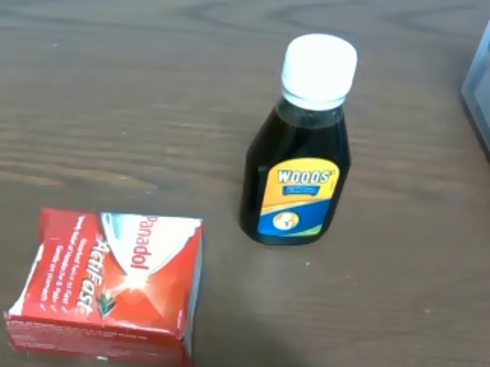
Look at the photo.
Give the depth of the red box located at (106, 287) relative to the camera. 22.3 cm
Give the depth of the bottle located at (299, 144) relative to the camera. 23.0 cm
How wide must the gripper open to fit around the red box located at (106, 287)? 7.7 cm
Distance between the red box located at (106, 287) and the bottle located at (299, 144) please 11.1 cm
